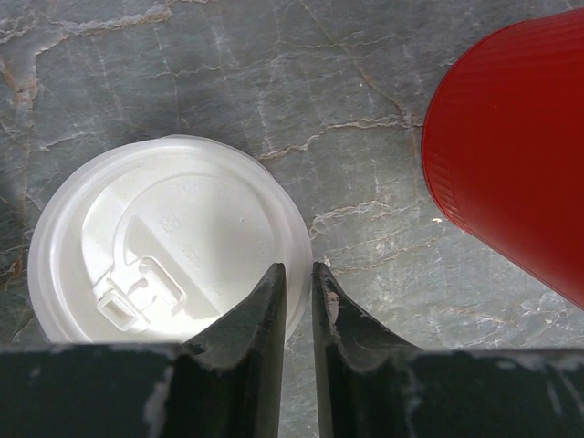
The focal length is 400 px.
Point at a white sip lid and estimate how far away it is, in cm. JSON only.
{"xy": [172, 221], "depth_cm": 16.4}
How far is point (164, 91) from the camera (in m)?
0.168
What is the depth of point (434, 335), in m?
0.222
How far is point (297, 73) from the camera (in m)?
0.172
